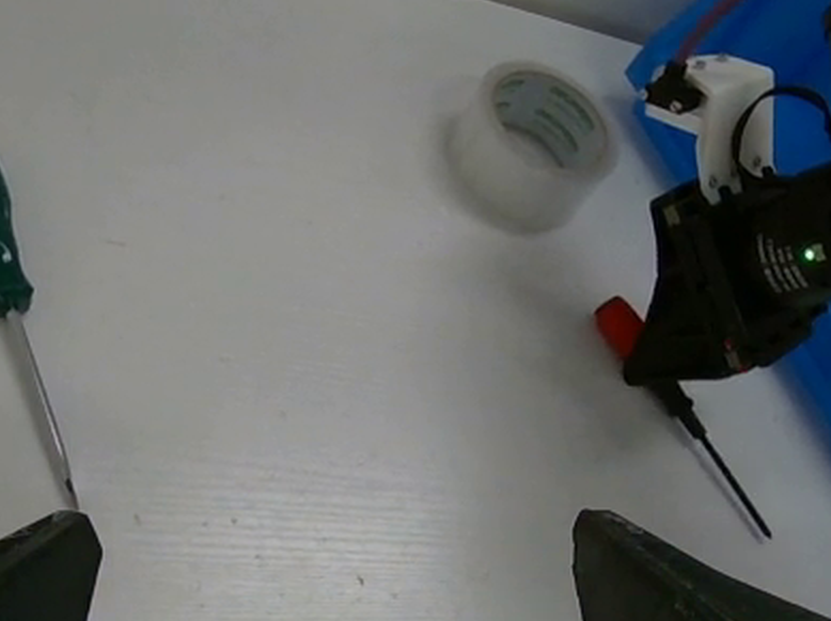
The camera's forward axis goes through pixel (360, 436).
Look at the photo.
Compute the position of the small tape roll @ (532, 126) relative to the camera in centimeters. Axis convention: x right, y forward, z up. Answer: 11.5, 55.6, 20.7
